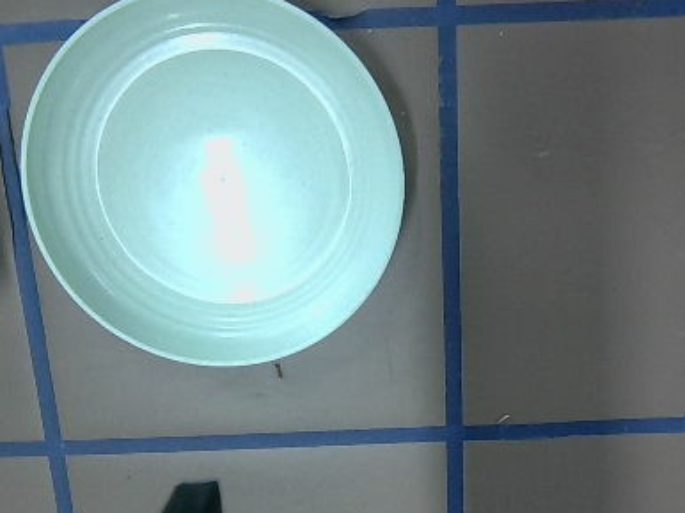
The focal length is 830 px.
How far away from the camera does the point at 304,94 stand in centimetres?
43.9

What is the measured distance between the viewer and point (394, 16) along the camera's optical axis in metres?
0.436

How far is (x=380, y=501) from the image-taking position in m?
0.499

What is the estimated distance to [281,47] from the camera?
430mm

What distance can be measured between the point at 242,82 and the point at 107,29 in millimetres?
69

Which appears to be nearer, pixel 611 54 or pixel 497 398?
pixel 611 54

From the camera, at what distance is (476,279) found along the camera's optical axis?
464 millimetres

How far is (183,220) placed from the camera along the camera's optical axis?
0.460m

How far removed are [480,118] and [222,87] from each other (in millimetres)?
136

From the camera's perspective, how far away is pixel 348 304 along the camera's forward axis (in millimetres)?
452

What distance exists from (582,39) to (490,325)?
0.163 meters

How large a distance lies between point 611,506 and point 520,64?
0.882ft

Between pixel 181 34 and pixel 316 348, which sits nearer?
pixel 181 34

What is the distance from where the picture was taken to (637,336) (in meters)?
0.464

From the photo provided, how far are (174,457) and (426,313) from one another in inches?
6.88

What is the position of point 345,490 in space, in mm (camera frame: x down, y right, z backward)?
(142, 2, -499)

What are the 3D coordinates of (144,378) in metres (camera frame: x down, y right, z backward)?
(0.071, -0.114, -0.491)

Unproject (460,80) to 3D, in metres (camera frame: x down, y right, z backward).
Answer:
(-0.093, 0.063, -0.440)

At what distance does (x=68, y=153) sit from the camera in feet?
1.472

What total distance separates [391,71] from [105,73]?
0.146m

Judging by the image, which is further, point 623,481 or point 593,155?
point 623,481
